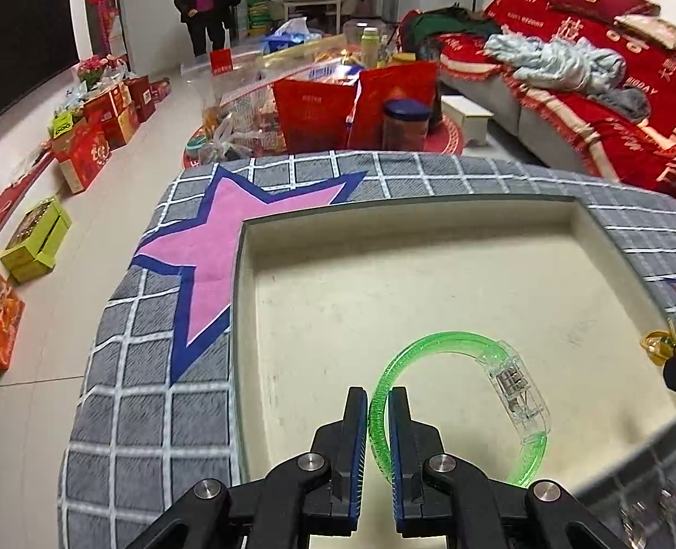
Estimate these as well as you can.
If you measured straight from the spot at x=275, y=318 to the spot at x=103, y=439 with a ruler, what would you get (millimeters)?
My estimate is 143 mm.
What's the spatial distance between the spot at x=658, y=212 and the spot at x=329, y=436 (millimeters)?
~525 mm
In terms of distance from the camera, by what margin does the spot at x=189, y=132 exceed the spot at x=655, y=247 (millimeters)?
The spot at x=189, y=132 sits 1566 mm further back.
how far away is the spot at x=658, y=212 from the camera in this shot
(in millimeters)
It's 308 mm away.
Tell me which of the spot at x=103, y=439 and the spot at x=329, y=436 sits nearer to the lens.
The spot at x=329, y=436 is closest.
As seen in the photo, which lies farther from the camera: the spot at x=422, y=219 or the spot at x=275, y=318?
It would be the spot at x=422, y=219.
